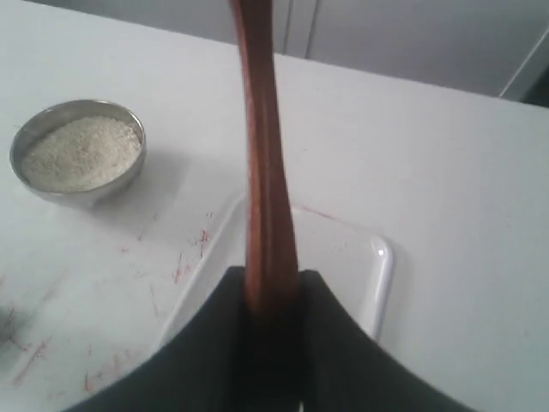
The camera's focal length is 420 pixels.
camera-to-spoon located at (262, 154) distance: 0.100m
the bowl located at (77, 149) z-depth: 0.522m
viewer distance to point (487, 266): 0.481m
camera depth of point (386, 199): 0.534m
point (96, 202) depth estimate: 0.484m
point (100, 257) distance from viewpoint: 0.475m
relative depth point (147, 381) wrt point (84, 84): -0.590m
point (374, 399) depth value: 0.062m
